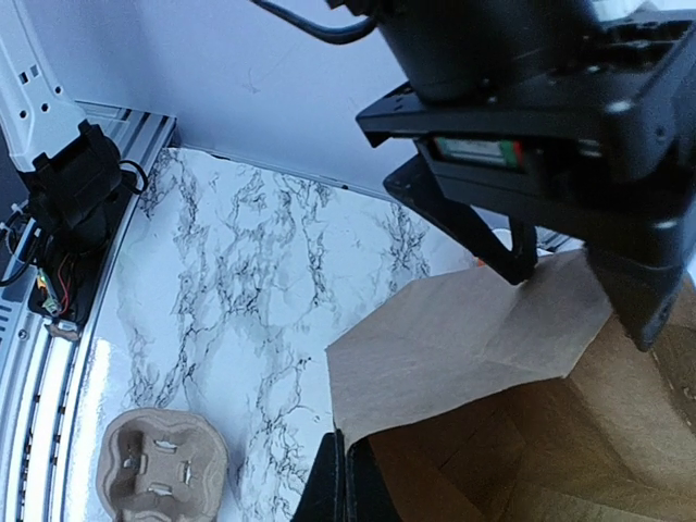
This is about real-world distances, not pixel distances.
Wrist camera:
**Question:** how far between the spot at pixel (412, 175) and the spot at pixel (598, 225)
Reply in plain English.
**Answer:** Straight-line distance, the spot at pixel (412, 175) to the spot at pixel (598, 225): 8.5 cm.

**Question:** So how far is the spot at pixel (221, 110) from the spot at pixel (92, 104)? Use a full sentence.
**Answer:** The Euclidean distance from the spot at pixel (221, 110) to the spot at pixel (92, 104) measures 20.7 cm.

**Question:** Which of these is closer to the viewer: the spot at pixel (351, 179) or the spot at pixel (605, 201)? Use a full sentence.
**Answer:** Between the spot at pixel (351, 179) and the spot at pixel (605, 201), the one more in the foreground is the spot at pixel (605, 201).

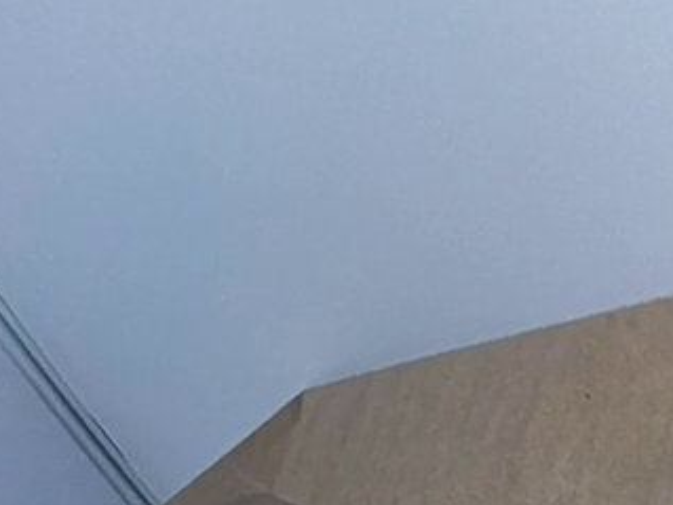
**Question:** how far between the spot at pixel (163, 383) and the spot at pixel (296, 391)
Reply in plain English.
**Answer:** Straight-line distance, the spot at pixel (163, 383) to the spot at pixel (296, 391): 19.6 cm.

**Question:** So how far is the spot at pixel (498, 24) from the spot at pixel (380, 330)? Use a full sentence.
**Answer:** The Euclidean distance from the spot at pixel (498, 24) to the spot at pixel (380, 330) measures 16.4 cm.

**Question:** Which of these is closer to the viewer: the spot at pixel (218, 432) or the spot at pixel (108, 193)? Use a full sentence.
**Answer:** Between the spot at pixel (218, 432) and the spot at pixel (108, 193), the one more in the foreground is the spot at pixel (108, 193).

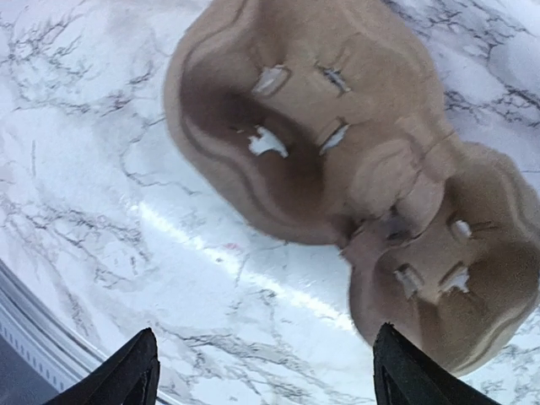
**Question:** how far between the spot at pixel (380, 13) and the spot at pixel (458, 367)
Reply in plain English.
**Answer:** Straight-line distance, the spot at pixel (380, 13) to the spot at pixel (458, 367): 17.0 cm.

**Question:** So how far is the spot at pixel (27, 191) from the spot at pixel (67, 277)? Use a full sentence.
**Answer:** The Euclidean distance from the spot at pixel (27, 191) to the spot at pixel (67, 277) measures 7.9 cm.

**Question:** Which of these is closer to the viewer: the spot at pixel (458, 367) or the spot at pixel (27, 191)? Use a full sentence.
**Answer:** Between the spot at pixel (458, 367) and the spot at pixel (27, 191), the one more in the foreground is the spot at pixel (458, 367).

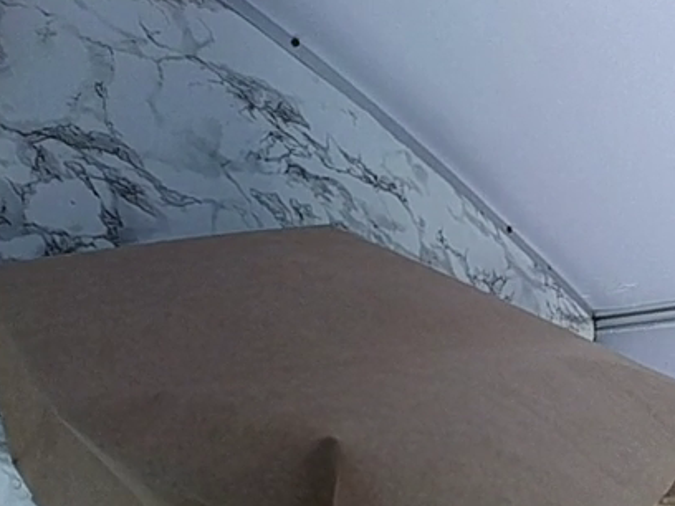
**Question:** how far between the spot at pixel (199, 76) and the spot at pixel (545, 2)
Reply in plain English.
**Answer:** Straight-line distance, the spot at pixel (199, 76) to the spot at pixel (545, 2): 30.7 cm.

**Question:** So how far is the spot at pixel (118, 366) from the spot at pixel (19, 209)? Use a full sentence.
**Answer:** The Euclidean distance from the spot at pixel (118, 366) to the spot at pixel (19, 209) measures 19.1 cm.

**Question:** Which of these is closer to the viewer: the spot at pixel (118, 366) or the spot at pixel (445, 47)? Use a full sentence.
**Answer:** Between the spot at pixel (118, 366) and the spot at pixel (445, 47), the one more in the foreground is the spot at pixel (118, 366).

